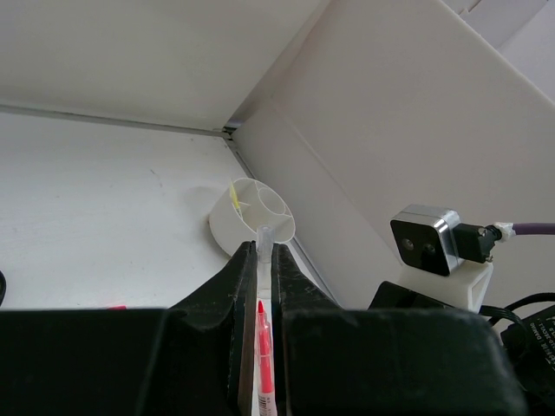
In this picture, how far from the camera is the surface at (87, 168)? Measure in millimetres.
About 541 mm.
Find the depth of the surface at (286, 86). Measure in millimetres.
The depth is 864 mm.
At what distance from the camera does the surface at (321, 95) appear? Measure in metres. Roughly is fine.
I'd say 0.81 m.
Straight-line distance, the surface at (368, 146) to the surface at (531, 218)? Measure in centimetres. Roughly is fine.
About 34 cm.
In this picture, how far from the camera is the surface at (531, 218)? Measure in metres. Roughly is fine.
Estimated at 0.59 m.
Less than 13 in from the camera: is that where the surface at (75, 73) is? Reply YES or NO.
NO
